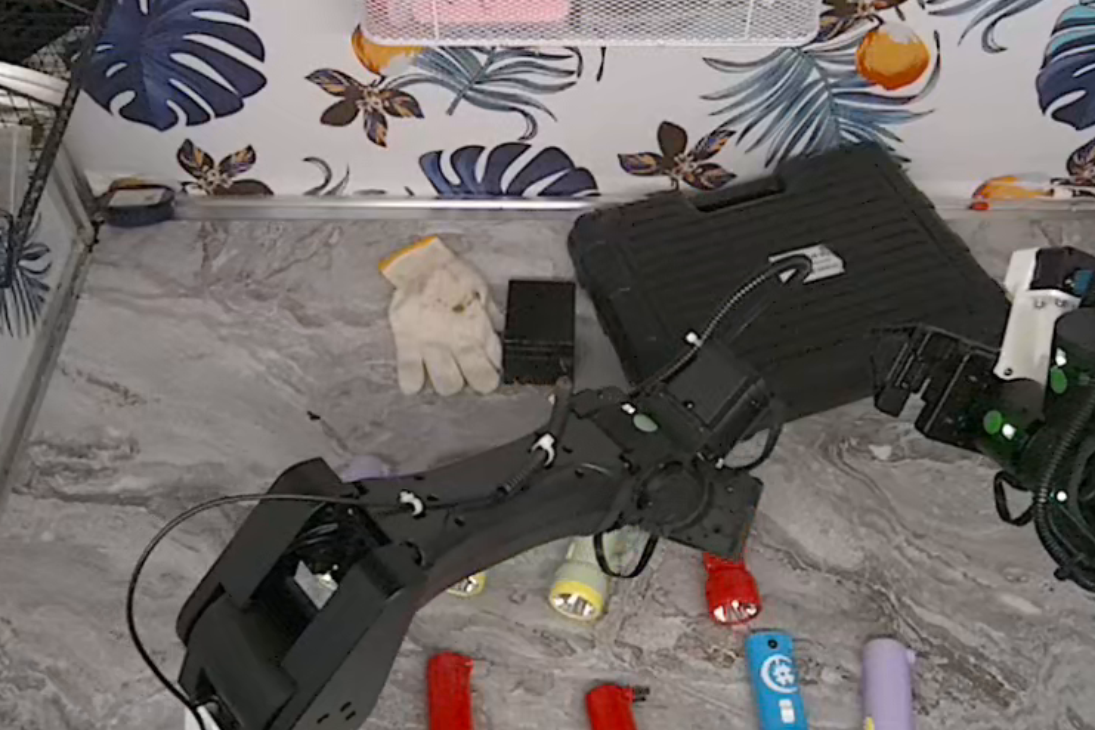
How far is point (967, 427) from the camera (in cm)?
72.4
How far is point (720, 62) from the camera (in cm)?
114.0
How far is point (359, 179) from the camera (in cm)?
127.6
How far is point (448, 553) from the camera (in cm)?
54.7
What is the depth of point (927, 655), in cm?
91.6
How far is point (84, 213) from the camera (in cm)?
123.9
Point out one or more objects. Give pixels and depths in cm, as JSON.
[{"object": "white work glove", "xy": [447, 330], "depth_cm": 112.5}, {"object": "small black box", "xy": [540, 343], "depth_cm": 106.7}]
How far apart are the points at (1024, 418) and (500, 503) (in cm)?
33.8
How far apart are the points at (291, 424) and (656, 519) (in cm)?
48.3
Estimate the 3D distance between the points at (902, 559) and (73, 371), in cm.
81.4
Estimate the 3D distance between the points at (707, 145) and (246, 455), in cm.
59.5
